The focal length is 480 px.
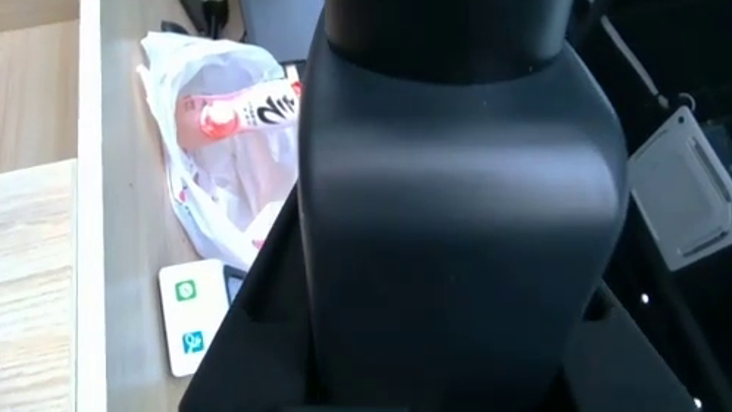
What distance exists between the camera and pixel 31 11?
1.044m

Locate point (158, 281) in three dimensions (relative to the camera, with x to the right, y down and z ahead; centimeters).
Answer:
(-19.2, 7.0, 45.0)

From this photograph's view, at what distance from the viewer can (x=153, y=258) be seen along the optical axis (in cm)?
45.3

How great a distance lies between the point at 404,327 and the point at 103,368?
12.83 inches

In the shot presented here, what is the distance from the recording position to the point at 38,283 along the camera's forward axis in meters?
0.340

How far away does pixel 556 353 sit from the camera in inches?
2.73

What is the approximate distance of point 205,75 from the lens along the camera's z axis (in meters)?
0.645

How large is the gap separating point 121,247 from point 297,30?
67.5cm

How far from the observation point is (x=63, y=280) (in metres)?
0.339

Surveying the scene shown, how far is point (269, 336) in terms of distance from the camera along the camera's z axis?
7.9 centimetres

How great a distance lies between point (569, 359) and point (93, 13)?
526mm

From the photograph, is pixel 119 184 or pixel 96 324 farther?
pixel 119 184

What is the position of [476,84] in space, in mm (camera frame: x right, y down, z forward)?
(14, -15, 59)

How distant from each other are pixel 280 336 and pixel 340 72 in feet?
0.143

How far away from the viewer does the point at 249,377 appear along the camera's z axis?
0.241ft

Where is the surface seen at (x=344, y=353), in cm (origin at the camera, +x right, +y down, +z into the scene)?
(-0.3, 2.1, 6.9)

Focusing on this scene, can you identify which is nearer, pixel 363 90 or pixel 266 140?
pixel 363 90

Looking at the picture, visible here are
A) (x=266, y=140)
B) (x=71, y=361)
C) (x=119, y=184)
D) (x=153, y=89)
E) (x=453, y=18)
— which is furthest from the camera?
(x=266, y=140)

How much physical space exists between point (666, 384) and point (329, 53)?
0.226 ft

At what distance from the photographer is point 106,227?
14.86 inches

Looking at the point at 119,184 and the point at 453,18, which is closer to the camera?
the point at 453,18

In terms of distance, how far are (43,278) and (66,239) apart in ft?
0.101

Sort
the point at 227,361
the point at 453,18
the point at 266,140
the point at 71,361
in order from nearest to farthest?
the point at 453,18 → the point at 227,361 → the point at 71,361 → the point at 266,140
